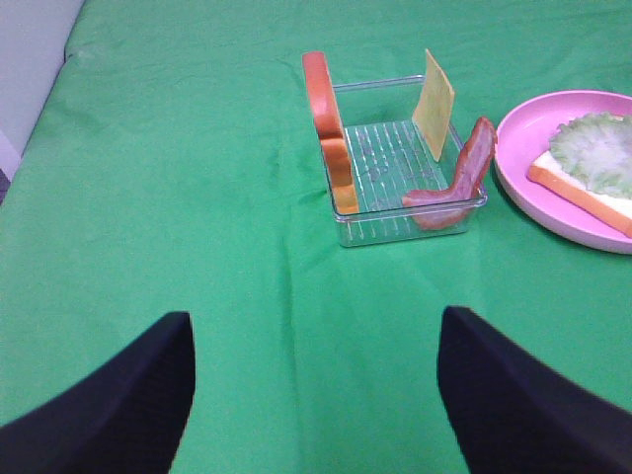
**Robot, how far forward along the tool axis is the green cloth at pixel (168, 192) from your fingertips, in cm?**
37.8 centimeters

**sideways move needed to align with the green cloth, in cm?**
14.4 centimeters left

